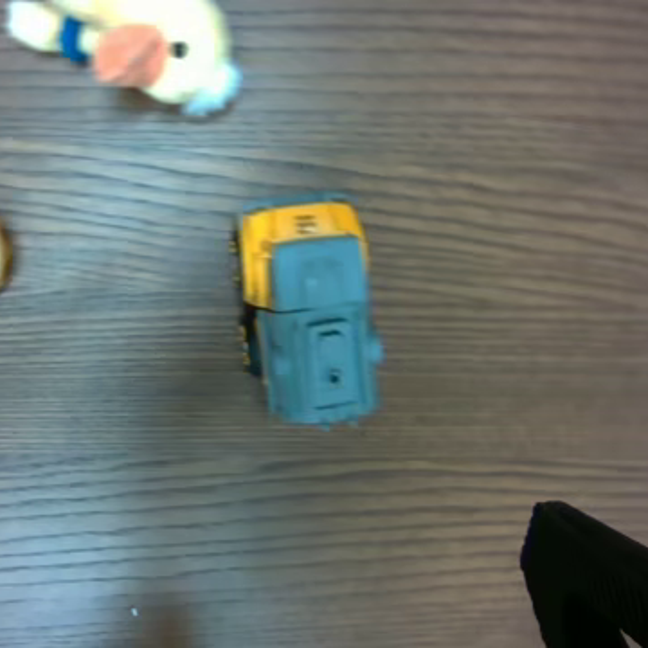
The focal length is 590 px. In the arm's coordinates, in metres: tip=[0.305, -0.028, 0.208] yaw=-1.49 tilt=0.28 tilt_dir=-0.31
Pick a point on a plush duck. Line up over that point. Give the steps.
Plush duck: pixel (153, 44)
Going straight down, the gripper lands at: (194, 319)
Gap right in the image ≈ -0.018 m
Gap up in the image ≈ 0.124 m
Image right, in the arm's axes = (cos(yaw), sin(yaw)) = (cos(-1.49), sin(-1.49)) = (0.081, -0.997)
Image up, in the arm's axes = (-sin(yaw), cos(yaw)) = (0.997, 0.081)
Move = gap right × image right + gap up × image up = -0.018 × (0.081, -0.997) + 0.124 × (0.997, 0.081) = (0.122, 0.028) m
New position = tip + move = (0.305, -0.028) + (0.122, 0.028) = (0.427, 0.000) m
Length of the move = √(0.122² + 0.028²) = 0.125 m
Lined up to begin with (within 0.02 m)? 0.125 ≥ 0.02, so no
